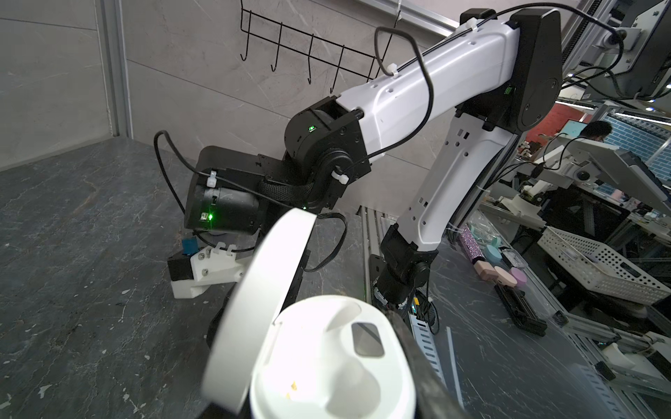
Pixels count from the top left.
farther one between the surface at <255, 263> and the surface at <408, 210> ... The surface at <408, 210>.
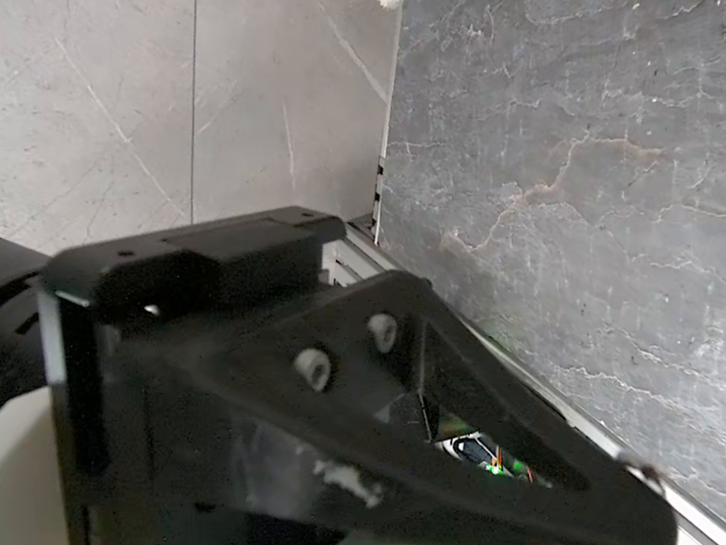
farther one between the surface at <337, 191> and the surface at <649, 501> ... The surface at <337, 191>.
